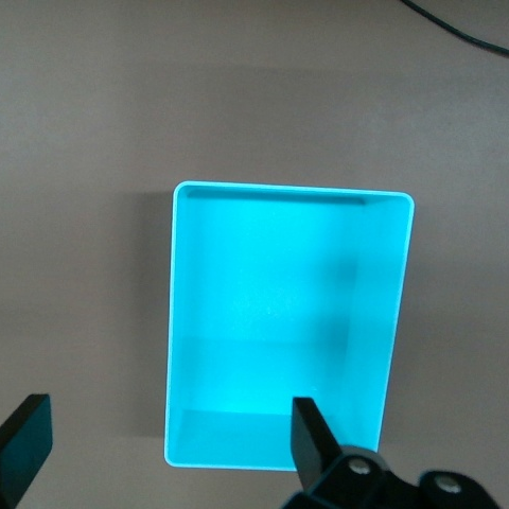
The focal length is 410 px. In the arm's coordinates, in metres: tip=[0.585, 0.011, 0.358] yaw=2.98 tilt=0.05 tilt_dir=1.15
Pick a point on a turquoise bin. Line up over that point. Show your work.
Turquoise bin: at (283, 317)
Where the gripper would land: (194, 258)
Offset right in the picture ≈ 0.113 m
Offset up in the picture ≈ -0.077 m
Picture right, in the arm's axes = (cos(yaw), sin(yaw)) = (cos(2.98), sin(2.98)) = (-0.987, 0.161)
Picture up, in the arm's axes = (-sin(yaw), cos(yaw)) = (-0.161, -0.987)
Move = offset right × picture right + offset up × picture up = 0.113 × (-0.987, 0.161) + (-0.077) × (-0.161, -0.987) = (-0.099, 0.094) m
Goal = tip + move = (0.585, 0.011) + (-0.099, 0.094) = (0.486, 0.105) m
Length of the move = √((-0.099)² + 0.094²) = 0.137 m
Lined up before the move (within 0.02 m)? 0.137 ≥ 0.02, so no
